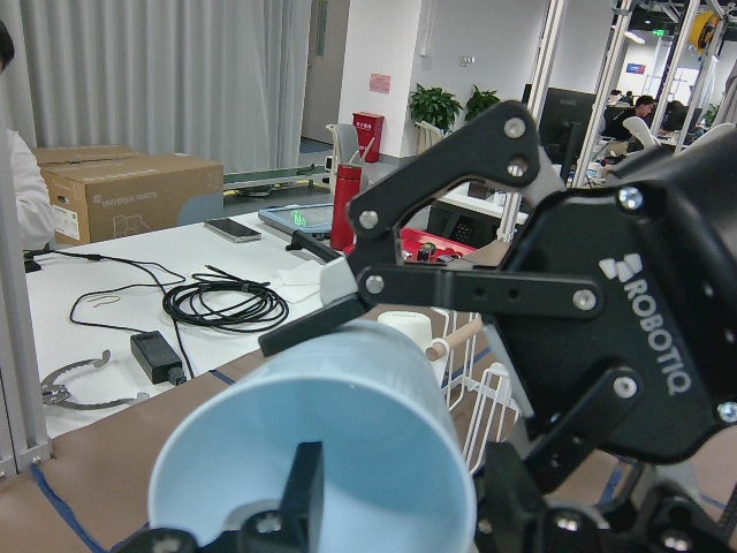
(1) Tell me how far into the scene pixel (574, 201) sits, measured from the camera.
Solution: 5.8 inches
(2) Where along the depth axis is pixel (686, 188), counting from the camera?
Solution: 5.3 inches
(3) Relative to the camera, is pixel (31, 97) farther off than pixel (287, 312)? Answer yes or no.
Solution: Yes
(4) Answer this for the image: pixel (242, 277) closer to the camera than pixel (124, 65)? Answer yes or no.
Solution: Yes
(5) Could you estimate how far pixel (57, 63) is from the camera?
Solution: 122.7 inches
